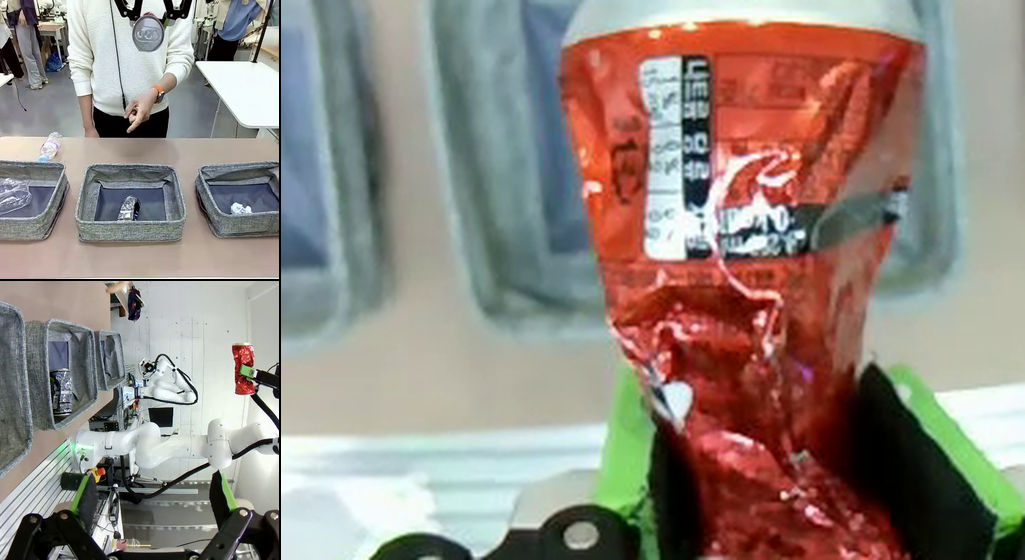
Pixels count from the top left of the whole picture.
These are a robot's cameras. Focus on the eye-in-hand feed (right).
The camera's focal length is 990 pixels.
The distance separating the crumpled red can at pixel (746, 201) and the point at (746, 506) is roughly 0.044 meters.
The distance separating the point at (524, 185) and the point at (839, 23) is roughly 0.521 meters.
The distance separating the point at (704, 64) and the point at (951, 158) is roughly 0.447 meters.
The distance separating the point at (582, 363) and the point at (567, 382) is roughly 0.017 meters.
